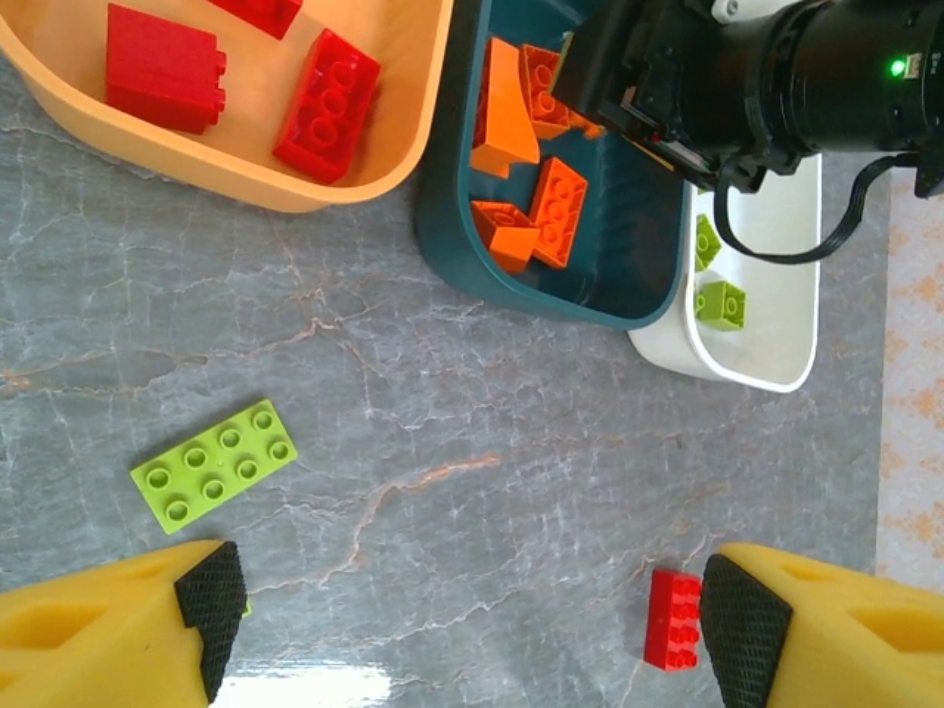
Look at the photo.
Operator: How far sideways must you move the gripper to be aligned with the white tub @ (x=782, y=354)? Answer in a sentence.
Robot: Measured sideways from the fingers, the position of the white tub @ (x=782, y=354) is 240 millimeters right.
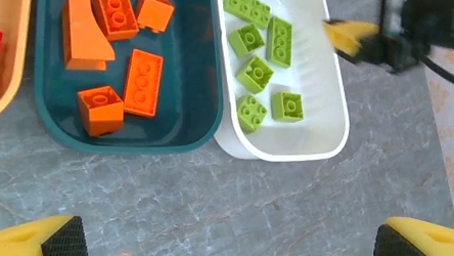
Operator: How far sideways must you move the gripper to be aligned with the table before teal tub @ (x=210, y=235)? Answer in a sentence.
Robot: Measured sideways from the fingers, the position of the table before teal tub @ (x=210, y=235) is 20 millimeters left.
